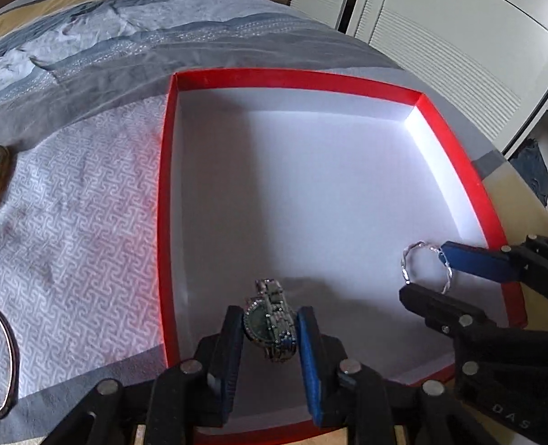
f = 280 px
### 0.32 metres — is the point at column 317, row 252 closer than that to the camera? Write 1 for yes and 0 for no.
1

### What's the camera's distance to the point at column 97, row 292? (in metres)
0.115 metres

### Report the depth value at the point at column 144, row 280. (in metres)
0.124 metres

